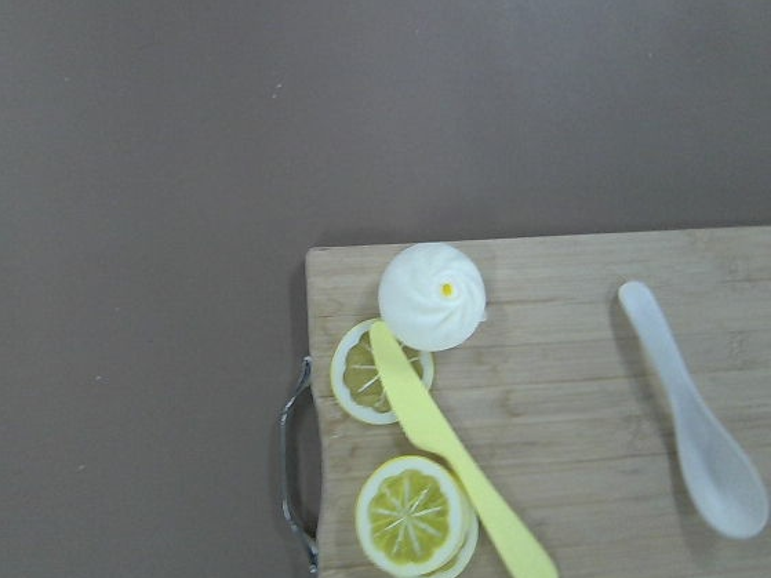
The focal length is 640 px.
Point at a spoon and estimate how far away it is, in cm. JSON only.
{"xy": [726, 490], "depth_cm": 37.3}
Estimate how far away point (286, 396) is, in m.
0.374
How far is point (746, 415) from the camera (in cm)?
38.8
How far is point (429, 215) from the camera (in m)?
0.403
